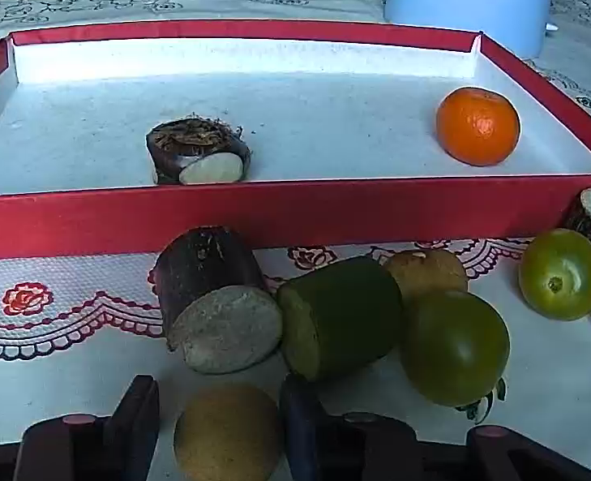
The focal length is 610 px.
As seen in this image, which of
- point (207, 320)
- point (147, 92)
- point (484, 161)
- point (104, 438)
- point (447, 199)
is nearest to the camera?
point (104, 438)

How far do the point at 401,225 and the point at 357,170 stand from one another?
5.7cm

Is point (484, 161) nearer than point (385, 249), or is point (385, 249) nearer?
point (385, 249)

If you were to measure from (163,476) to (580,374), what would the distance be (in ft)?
0.464

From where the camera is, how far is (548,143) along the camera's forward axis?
0.324 meters

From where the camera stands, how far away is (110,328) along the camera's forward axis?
191mm

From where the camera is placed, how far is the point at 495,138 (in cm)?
28.6

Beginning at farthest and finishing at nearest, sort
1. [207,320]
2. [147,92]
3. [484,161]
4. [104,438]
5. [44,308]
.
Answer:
[147,92] > [484,161] > [44,308] > [207,320] > [104,438]

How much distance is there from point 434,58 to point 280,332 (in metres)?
0.283

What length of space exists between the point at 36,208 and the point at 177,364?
72mm

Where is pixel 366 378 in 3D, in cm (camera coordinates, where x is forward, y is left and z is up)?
(18.2, -2.2, -4.2)

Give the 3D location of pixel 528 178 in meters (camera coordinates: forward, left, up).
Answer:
(0.230, -0.094, 0.024)

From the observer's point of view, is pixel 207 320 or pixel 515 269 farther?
pixel 515 269

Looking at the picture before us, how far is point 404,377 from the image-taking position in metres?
0.184

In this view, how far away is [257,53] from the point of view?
370mm

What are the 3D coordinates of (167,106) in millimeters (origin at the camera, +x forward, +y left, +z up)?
(327, 70, 75)

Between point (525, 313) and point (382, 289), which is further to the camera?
point (525, 313)

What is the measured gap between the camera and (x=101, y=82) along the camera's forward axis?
0.350m

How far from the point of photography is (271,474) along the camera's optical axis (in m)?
0.147

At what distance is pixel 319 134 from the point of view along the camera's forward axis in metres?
0.311

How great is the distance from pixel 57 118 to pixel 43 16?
0.762 ft

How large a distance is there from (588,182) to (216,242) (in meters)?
0.163

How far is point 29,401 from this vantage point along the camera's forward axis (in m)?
0.163
